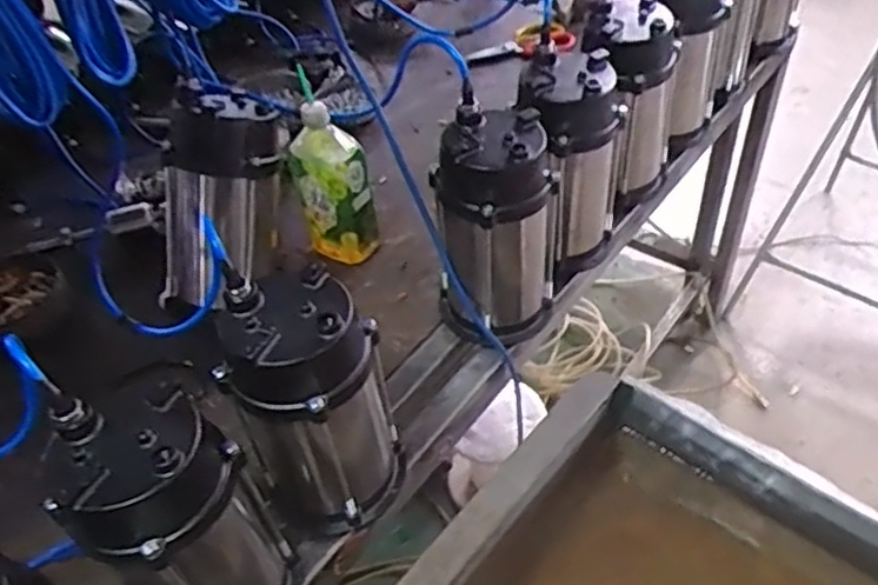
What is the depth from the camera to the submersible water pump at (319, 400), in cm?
72.4
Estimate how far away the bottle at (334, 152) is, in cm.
98.5
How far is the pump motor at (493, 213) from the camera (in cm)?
88.6
